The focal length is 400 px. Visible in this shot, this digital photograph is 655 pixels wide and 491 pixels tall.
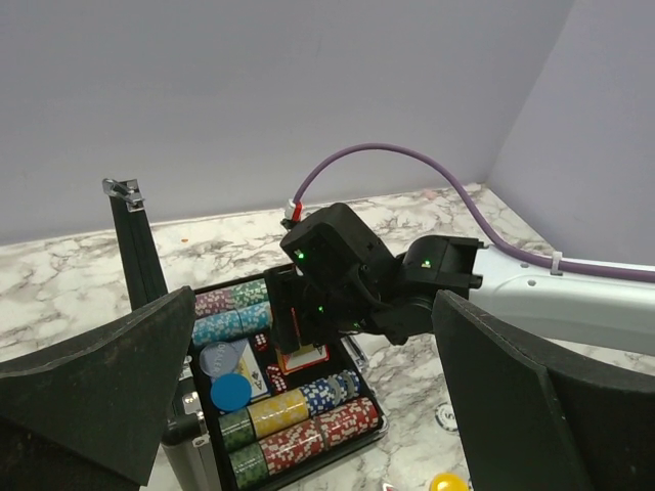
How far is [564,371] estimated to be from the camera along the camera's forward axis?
74 mm

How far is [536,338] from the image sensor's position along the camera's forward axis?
96 mm

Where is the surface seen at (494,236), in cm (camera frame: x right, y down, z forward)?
(13.7, -1.1, 33.3)

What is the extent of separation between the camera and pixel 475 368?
0.351 ft

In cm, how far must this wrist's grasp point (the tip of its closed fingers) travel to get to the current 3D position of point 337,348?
43.0

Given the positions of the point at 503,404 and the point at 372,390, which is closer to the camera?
the point at 503,404

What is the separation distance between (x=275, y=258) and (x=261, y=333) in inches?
7.33

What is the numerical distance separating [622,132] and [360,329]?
697mm

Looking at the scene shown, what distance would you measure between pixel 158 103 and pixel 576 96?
2.596 feet

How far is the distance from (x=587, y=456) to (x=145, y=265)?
0.360 meters

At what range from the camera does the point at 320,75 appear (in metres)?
0.668

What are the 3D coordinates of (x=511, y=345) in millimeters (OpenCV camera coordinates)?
(41, 22, 90)

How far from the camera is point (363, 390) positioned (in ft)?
1.708

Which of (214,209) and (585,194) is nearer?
(214,209)

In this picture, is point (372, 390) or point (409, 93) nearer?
point (372, 390)

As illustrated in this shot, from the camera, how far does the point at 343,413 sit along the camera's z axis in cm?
48.4

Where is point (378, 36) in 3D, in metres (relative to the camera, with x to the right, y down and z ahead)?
(0.079, -0.355, 0.660)

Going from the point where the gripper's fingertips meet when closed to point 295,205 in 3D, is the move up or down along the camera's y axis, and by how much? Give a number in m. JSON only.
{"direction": "up", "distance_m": 0.071}

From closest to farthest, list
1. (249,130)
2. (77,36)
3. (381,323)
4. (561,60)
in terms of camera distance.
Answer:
(381,323) → (77,36) → (249,130) → (561,60)

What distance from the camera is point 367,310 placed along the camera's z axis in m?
0.362

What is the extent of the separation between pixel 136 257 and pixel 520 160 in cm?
89.2

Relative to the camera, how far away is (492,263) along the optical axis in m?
0.323

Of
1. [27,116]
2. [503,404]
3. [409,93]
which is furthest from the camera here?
[409,93]

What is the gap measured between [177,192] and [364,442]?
518 millimetres

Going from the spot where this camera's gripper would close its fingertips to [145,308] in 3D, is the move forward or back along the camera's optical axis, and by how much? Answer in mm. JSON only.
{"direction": "back", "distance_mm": 27}

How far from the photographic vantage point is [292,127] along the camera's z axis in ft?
2.347

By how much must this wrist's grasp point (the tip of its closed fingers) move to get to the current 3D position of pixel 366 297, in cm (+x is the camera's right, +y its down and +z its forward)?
(3.8, 2.2, 19.7)
